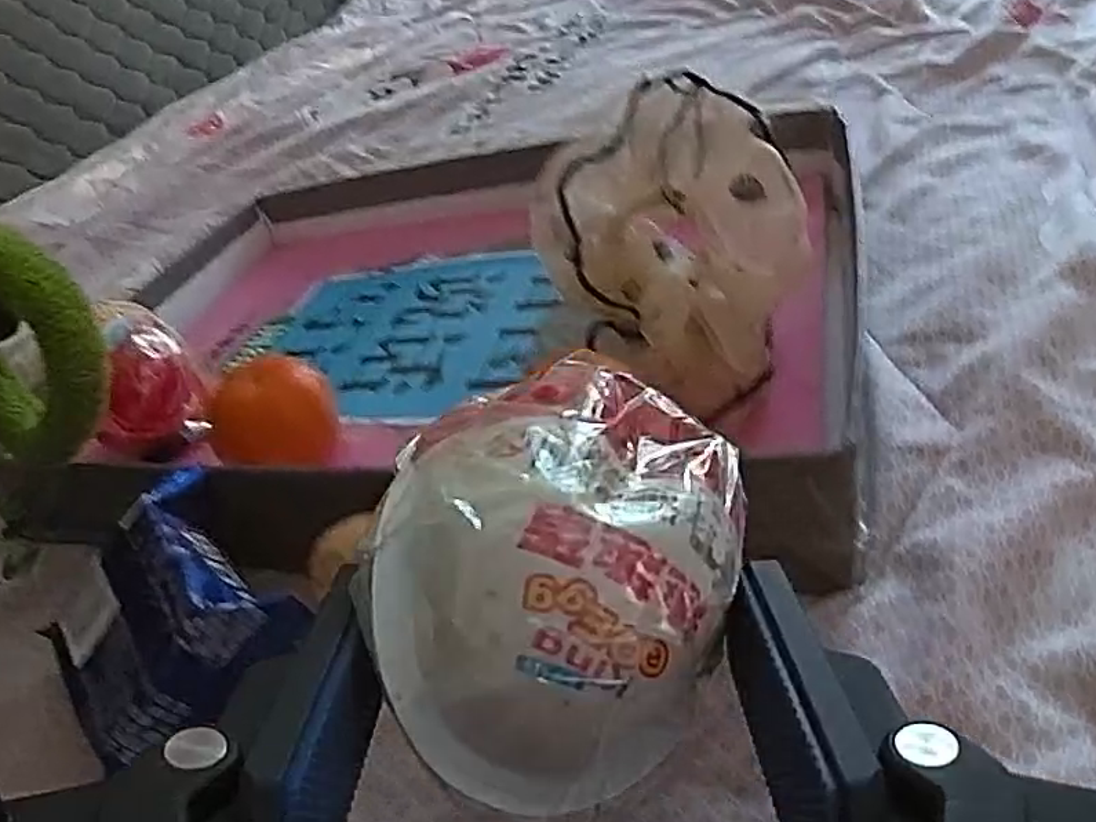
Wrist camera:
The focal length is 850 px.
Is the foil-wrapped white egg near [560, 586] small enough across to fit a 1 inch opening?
No

